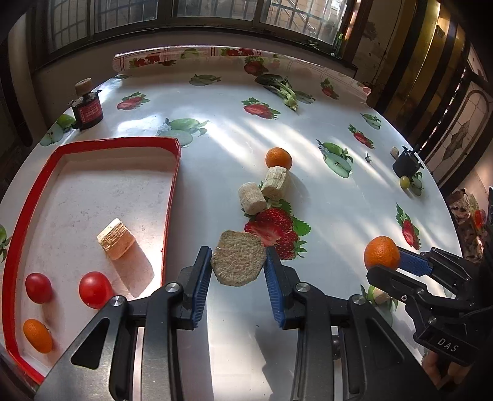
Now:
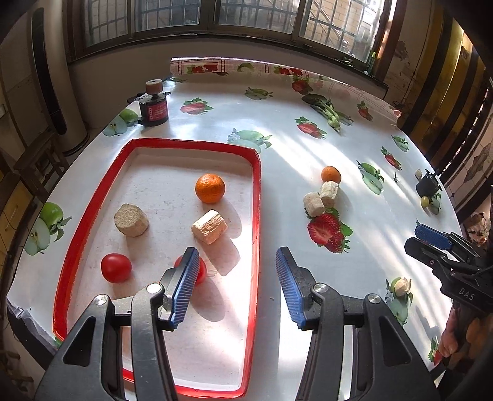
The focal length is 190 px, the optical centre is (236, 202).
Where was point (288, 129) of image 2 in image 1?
[231, 112]
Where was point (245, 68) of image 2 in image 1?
[189, 54]
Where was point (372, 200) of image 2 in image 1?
[339, 186]
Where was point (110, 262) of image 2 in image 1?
[31, 282]
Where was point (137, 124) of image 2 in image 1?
[72, 129]
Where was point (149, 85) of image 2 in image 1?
[78, 86]
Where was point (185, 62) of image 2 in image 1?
[127, 57]
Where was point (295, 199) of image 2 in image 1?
[228, 194]
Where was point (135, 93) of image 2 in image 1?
hidden
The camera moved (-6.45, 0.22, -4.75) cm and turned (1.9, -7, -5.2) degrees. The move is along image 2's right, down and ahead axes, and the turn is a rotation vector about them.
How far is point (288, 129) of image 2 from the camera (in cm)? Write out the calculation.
Match in image 1: (231, 112)
Lens distortion: too large to triangulate
Depth by eye ≈ 37.0 cm
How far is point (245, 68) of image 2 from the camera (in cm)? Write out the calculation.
Match in image 1: (189, 54)
Lens distortion: too large to triangulate
Depth by eye ≈ 43.8 cm
